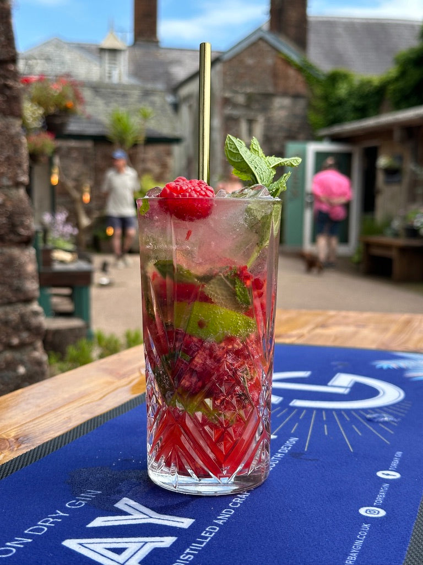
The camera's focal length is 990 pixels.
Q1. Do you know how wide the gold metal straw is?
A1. 0.005 m.

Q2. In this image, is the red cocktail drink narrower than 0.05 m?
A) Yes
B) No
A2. B) No

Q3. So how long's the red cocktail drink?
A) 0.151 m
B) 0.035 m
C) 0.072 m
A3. A) 0.151 m

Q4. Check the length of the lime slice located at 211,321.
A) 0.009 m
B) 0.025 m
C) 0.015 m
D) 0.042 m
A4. D) 0.042 m

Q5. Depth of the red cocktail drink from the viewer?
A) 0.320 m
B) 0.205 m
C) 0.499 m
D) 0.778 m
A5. C) 0.499 m

